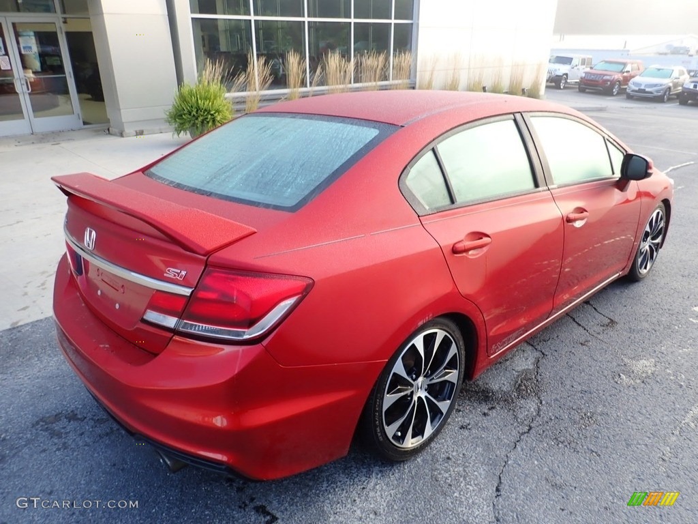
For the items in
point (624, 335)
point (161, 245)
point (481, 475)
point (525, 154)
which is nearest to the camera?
point (161, 245)

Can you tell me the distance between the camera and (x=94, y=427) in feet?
8.73

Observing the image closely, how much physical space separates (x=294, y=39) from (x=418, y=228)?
1182 cm

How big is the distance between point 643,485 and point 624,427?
16.2 inches

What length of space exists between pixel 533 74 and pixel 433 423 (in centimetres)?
1921

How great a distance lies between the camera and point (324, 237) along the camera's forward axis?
1.96 metres

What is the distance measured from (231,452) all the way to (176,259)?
2.28ft

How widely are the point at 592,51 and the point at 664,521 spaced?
46109 millimetres

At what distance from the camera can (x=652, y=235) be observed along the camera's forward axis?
14.3 feet

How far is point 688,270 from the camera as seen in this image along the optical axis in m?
4.71

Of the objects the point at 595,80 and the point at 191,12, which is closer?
the point at 191,12

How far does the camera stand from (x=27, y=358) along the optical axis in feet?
10.7

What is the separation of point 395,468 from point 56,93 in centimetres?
1154

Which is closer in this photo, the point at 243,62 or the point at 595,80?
the point at 243,62

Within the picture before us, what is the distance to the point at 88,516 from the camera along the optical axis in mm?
2150

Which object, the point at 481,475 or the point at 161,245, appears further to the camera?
the point at 481,475

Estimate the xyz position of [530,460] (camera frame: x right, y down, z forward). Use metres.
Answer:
(0.87, 0.94, 2.48)

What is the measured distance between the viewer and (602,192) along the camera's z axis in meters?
3.38

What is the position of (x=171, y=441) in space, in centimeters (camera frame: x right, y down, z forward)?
(-63, 63, 183)

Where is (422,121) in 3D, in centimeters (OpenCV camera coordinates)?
(35, -67, 247)

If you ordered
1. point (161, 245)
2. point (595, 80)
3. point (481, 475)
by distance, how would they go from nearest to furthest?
point (161, 245) → point (481, 475) → point (595, 80)

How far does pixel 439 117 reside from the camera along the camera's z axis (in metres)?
2.55

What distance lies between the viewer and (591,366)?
326 centimetres
